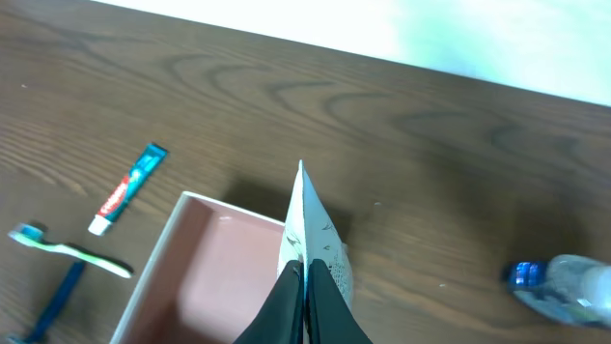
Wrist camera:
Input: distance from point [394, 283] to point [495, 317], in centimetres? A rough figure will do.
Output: 12 cm.
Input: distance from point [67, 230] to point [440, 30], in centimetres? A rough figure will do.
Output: 59 cm.
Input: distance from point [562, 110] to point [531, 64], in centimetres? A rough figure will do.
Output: 9 cm.
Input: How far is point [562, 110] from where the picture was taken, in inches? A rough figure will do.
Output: 18 in.
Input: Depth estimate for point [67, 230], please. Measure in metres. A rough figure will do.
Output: 0.45 m.
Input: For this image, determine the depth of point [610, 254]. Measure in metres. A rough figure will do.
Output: 0.38 m.
